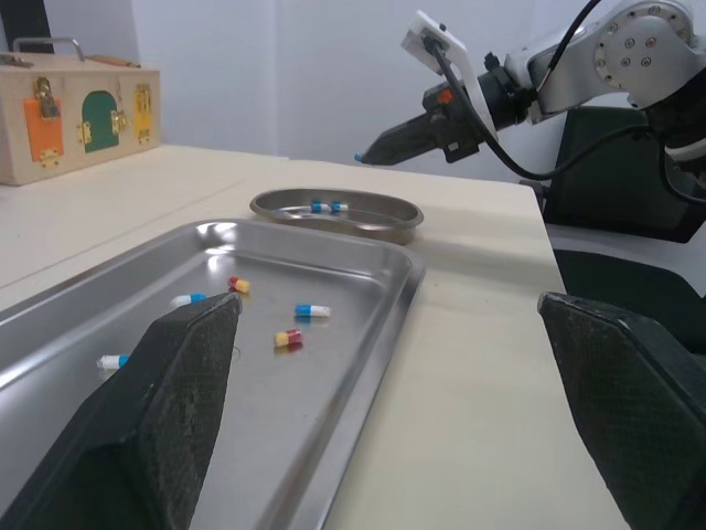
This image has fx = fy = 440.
Measured in 3D, the distance from pixel (230, 283) to pixel (427, 382) is 16.8 centimetres.
Taking depth into account, pixel (332, 239) and pixel (534, 271) are 17.7 centimetres apart.
From the lens, pixel (104, 109) is about 62.7 centimetres away.
The range from the camera to pixel (427, 382) is 23.1 centimetres.
